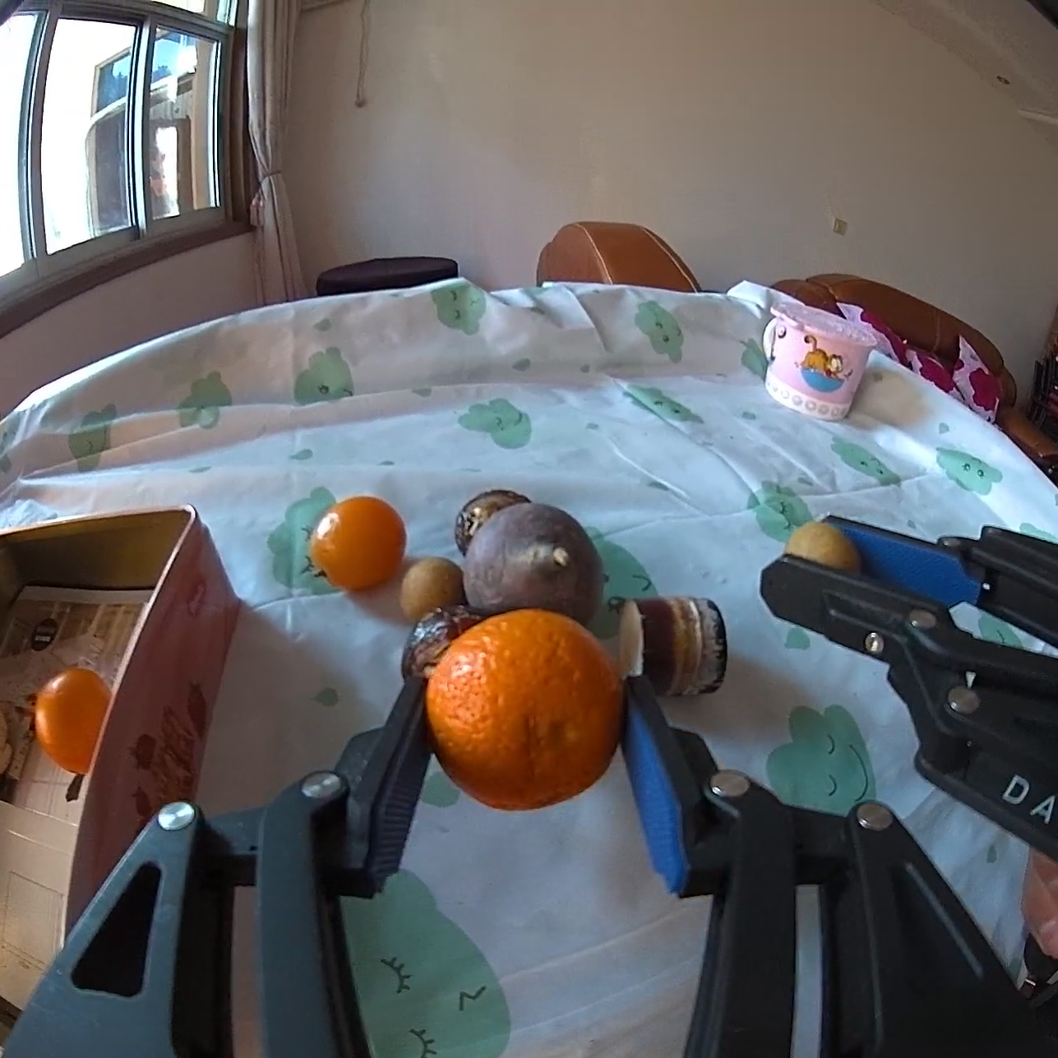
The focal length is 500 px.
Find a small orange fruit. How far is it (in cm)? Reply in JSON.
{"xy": [524, 695], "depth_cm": 9.4}
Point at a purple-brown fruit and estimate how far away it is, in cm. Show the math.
Position in the image: (533, 558)
Edges: (467, 552), (602, 569)
Span in the image = sqrt((602 - 467)^2 + (569 - 552)^2) = 136 px
Real span ≈ 4.4 cm
Depth = focal length * real span / span in the image = 500 * 4.4 / 136 = 16.2 cm
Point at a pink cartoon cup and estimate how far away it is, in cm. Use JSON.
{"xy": [816, 350], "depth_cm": 33.6}
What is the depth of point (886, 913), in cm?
4.1
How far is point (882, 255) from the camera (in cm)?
192.0
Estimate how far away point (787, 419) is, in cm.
35.7
